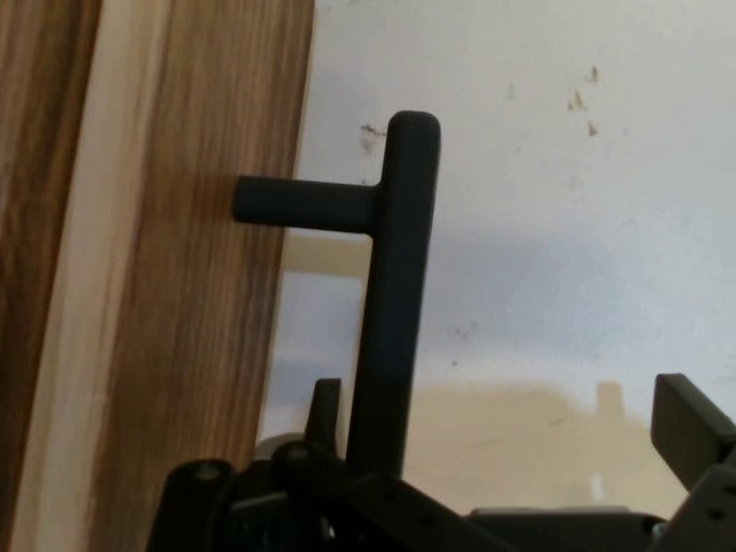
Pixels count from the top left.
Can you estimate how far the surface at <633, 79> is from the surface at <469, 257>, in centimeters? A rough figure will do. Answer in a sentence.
distance from the surface at <469, 257> to the surface at <633, 79> is roughly 8 centimeters
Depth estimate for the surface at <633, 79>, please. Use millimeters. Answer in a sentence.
From the viewpoint of this photo, the surface at <633, 79> is 246 millimeters away.
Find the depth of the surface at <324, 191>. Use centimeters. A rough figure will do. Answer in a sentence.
In camera coordinates, the surface at <324, 191> has a depth of 19 centimeters.
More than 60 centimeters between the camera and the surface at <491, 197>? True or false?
false
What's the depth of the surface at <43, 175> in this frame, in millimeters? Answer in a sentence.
The camera is separated from the surface at <43, 175> by 135 millimeters.
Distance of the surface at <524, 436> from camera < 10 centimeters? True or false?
false
